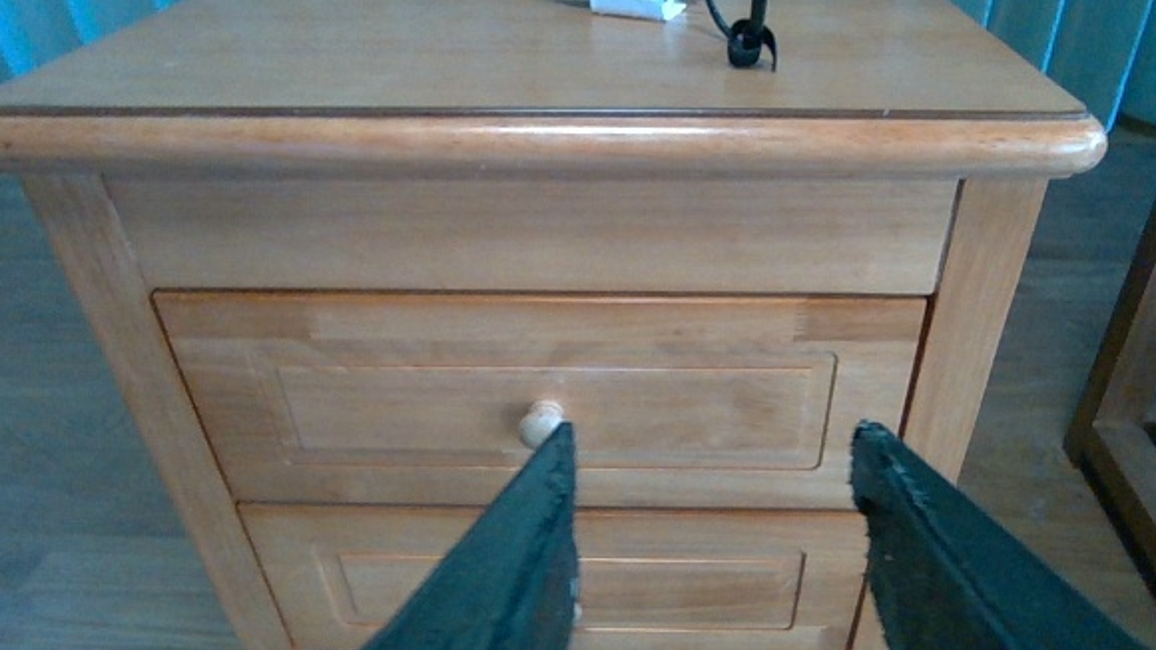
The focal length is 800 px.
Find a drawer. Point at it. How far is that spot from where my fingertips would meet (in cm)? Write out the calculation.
Where the fingertips would meet: at (701, 443), depth ≈ 10.0 cm
Drawer: at (355, 399), depth ≈ 40.8 cm
Forward = object depth - fingertip depth = 40.8 - 10.0 = 30.8 cm
Right of the fingertips ≈ -15.4 cm
Down from the fingertips ≈ 4.7 cm
Distance = sqrt(forward^2 + right^2 + down^2) = sqrt(30.8^2 + (-15.4)^2 + 4.7^2) = 34.8 cm
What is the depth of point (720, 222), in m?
0.346
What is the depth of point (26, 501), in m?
0.775
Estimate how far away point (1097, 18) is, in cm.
141.8
